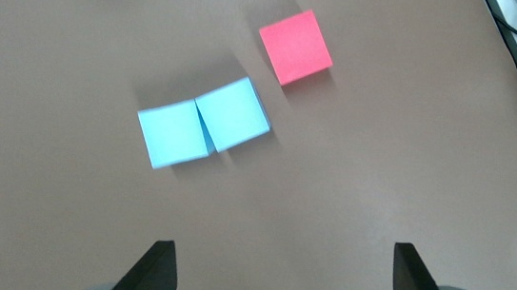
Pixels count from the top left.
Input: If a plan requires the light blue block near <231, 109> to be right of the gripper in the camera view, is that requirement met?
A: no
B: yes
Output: A
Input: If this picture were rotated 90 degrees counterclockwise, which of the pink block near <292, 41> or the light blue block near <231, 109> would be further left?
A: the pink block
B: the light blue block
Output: A
